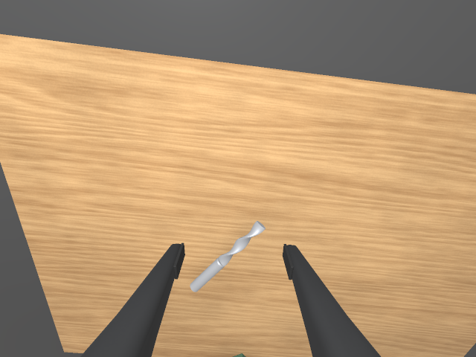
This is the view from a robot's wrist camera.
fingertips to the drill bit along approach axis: 2.0 centimeters.
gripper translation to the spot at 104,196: 9.0 centimeters to the left / 2.4 centimeters up / 2.6 centimeters forward.
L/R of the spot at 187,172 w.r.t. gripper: Left.
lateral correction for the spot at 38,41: 10.3 centimeters to the left.
